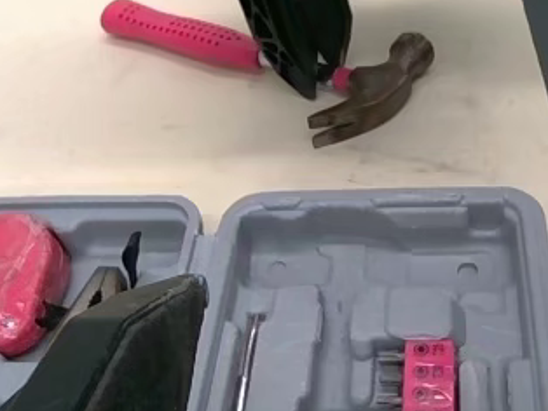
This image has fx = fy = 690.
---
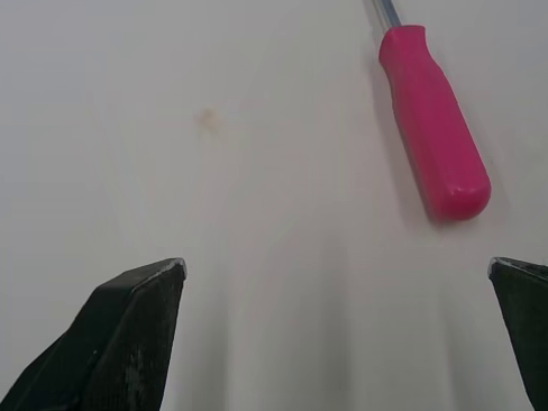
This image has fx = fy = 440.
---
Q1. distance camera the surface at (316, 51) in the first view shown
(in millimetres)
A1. 321

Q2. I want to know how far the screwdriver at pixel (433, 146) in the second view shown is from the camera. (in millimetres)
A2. 161

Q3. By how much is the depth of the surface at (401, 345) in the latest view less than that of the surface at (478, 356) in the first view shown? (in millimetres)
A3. 70

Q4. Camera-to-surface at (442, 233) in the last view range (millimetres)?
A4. 160

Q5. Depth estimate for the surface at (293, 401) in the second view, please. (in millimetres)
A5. 135

